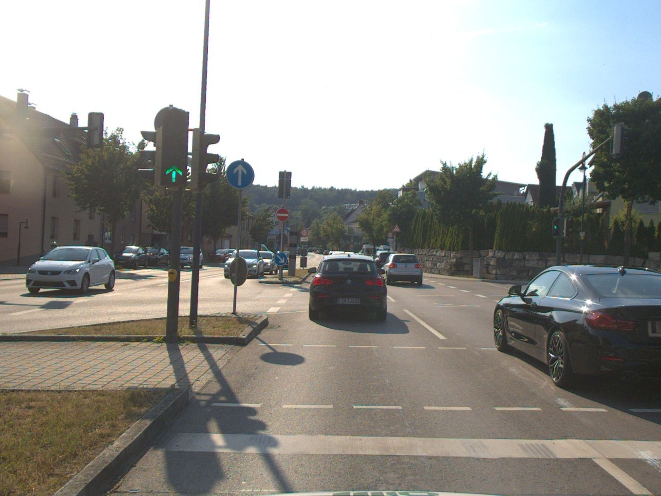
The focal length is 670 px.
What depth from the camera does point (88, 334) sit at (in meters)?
11.1

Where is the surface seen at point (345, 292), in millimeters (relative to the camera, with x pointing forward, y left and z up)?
(13863, -316, -885)

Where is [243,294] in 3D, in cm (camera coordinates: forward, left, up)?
(2268, 292, -149)

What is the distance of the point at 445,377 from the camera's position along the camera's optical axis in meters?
8.11

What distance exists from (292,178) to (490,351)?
22.6m

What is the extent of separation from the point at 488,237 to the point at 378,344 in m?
36.4

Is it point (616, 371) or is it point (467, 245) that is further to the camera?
point (467, 245)

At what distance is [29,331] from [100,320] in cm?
183

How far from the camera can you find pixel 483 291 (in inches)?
1047

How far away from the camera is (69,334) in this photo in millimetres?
10955

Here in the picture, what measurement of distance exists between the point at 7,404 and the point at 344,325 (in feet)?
27.5

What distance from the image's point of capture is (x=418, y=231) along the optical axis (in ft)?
197

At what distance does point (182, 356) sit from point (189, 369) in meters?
0.99

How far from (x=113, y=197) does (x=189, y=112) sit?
35.1 metres

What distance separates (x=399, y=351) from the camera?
10.1 m

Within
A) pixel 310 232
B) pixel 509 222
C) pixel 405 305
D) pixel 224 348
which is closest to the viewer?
pixel 224 348

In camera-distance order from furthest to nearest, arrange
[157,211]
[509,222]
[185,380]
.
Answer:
[157,211]
[509,222]
[185,380]

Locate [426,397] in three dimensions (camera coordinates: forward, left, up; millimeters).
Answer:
(6973, -1003, -1498)

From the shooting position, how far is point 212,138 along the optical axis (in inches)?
417

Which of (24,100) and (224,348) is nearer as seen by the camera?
(224,348)

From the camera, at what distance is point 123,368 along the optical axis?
8362 millimetres

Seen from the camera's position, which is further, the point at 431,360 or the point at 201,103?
the point at 201,103

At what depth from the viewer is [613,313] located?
22.7 feet
